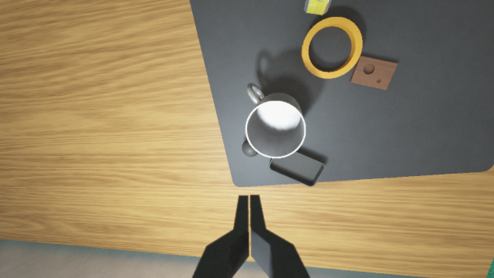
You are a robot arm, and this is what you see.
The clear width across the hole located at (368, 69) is 0.02 metres.
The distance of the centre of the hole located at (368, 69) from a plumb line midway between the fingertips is 0.18 metres.
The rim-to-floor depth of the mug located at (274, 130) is 0.10 metres.
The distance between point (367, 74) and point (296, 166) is 0.23 metres.
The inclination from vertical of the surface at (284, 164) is 90°.
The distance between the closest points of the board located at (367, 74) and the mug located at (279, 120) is 0.10 metres.
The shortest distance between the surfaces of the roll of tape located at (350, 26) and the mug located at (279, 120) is 0.06 metres.
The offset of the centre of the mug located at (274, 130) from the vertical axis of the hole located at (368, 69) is 0.18 metres.
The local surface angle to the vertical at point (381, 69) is 90°.
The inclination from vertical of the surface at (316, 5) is 30°.
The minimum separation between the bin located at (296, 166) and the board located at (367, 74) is 0.16 metres.
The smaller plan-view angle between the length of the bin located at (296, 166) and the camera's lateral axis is 21°.
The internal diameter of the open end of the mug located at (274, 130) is 0.09 metres.
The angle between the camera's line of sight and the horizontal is 67°.
